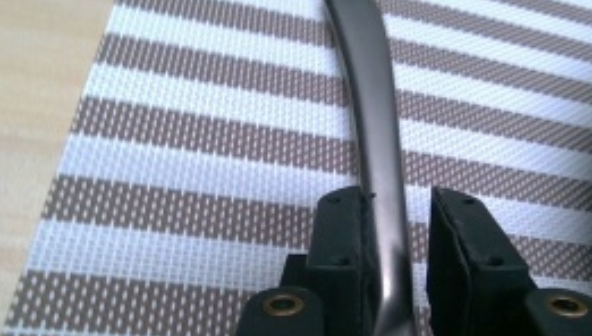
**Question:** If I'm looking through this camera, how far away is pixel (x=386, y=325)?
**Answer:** 8.8 cm.

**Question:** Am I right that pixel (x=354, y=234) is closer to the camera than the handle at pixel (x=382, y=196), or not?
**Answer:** Yes.

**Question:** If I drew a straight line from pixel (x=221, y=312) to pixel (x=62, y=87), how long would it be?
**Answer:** 6.9 cm.

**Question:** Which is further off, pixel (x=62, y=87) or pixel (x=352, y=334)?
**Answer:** Pixel (x=62, y=87).

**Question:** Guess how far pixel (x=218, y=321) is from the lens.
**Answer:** 10.2 cm.

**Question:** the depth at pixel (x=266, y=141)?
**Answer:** 12.9 cm.

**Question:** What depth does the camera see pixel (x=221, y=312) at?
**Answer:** 10.3 cm.

